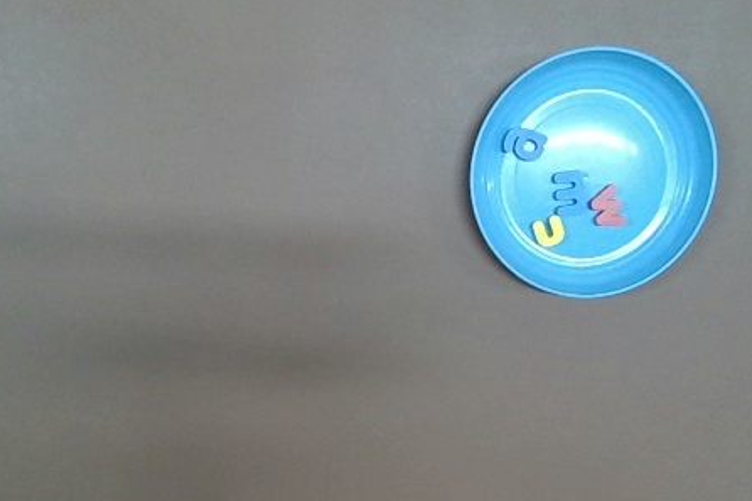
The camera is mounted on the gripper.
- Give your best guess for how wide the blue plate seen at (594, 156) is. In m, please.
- about 0.194 metres
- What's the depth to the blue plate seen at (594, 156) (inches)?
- about 21.0 inches
